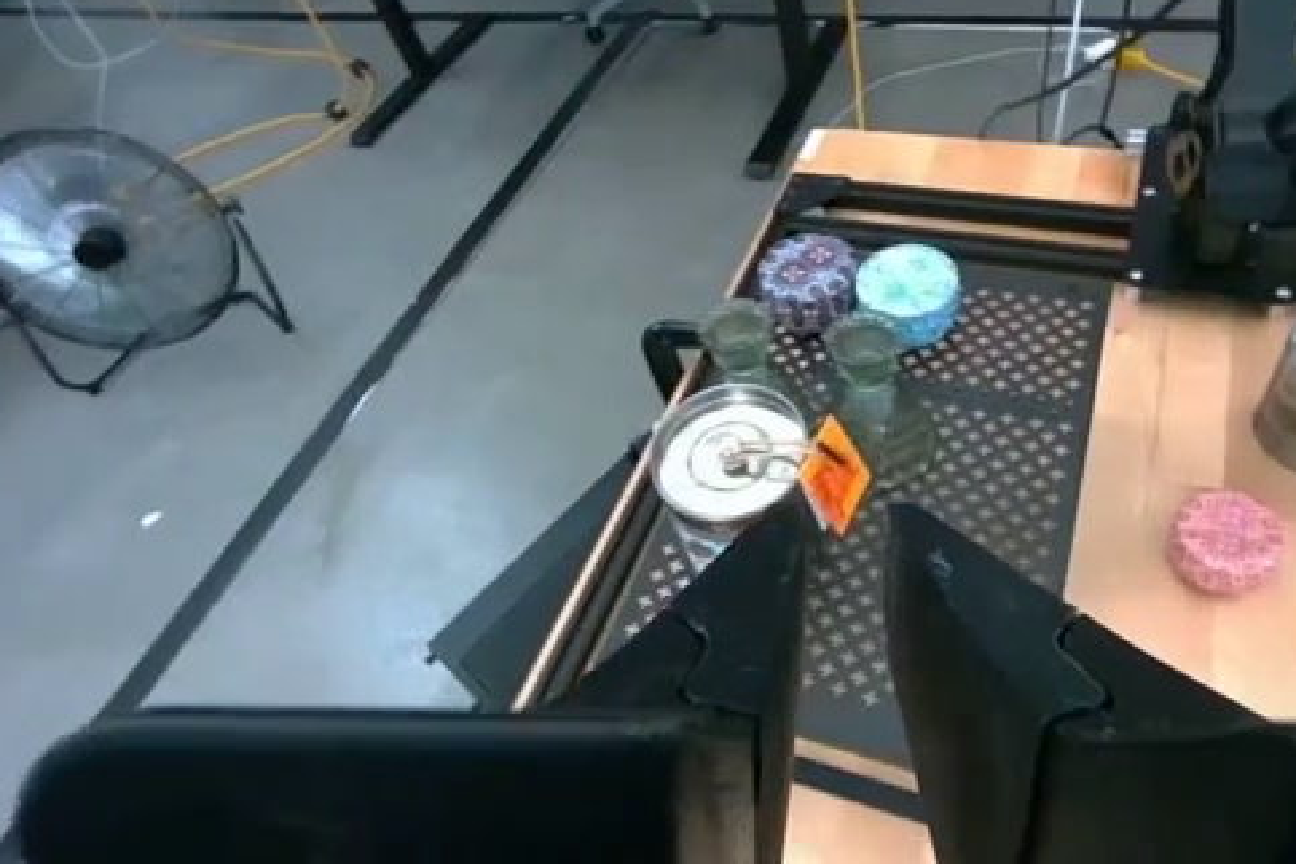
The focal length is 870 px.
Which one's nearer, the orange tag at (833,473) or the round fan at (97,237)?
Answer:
orange tag
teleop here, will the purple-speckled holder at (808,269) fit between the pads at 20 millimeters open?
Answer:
no
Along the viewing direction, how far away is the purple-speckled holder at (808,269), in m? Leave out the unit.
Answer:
0.545
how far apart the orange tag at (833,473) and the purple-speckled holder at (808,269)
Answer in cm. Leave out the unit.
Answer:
17.8
